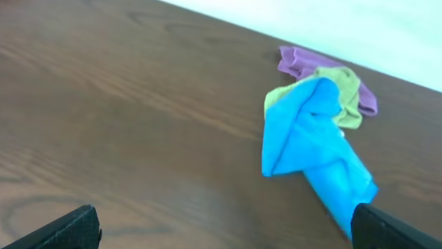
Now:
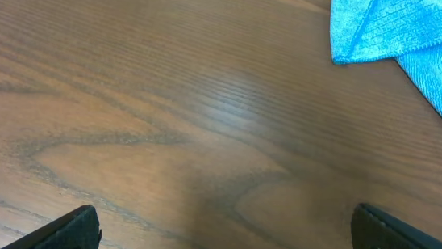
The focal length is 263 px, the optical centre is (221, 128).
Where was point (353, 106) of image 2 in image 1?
[274, 204]
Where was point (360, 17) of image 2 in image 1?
[279, 147]
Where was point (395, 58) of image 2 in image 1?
[302, 171]
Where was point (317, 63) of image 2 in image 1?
[253, 176]
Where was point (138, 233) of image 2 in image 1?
out of view
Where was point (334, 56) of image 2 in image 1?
[263, 173]
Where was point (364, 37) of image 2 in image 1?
[282, 159]
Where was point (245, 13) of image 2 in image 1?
[210, 143]
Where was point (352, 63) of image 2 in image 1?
[276, 175]
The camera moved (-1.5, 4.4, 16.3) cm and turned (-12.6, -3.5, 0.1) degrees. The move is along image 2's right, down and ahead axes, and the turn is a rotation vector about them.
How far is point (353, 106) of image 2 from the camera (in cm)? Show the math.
In image 1: (274, 204)
Lens distortion: small
Without the rotation = (274, 204) rotated by (12.6, 3.5, -0.1) degrees = (289, 145)
Shift in x = 289 - 353 = -64 px
Pixels from centre = 289 - 221 = 68 px
Depth = (focal length * move right - pixels from centre * move ahead) / shift = (263 * (-1.5) - 68 * 16.3) / (-64) = (-394.5 - 1108.4) / (-64) = -1502.9 / (-64) = 23.5 cm
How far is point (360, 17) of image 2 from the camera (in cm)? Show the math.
In image 1: (279, 147)
Lens distortion: small
Without the rotation = (279, 147) rotated by (12.6, 3.5, -0.1) degrees = (297, 89)
Shift in y = 89 - 17 = 72 px
Pixels from centre = 89 - 128 = -39 px
Depth = (focal length * move down - pixels from centre * move ahead) / shift = (263 * 4.4 - (-39) * 16.3) / 72 = (1157.2 - (-635.7)) / 72 = 1792.9 / 72 = 24.9 cm
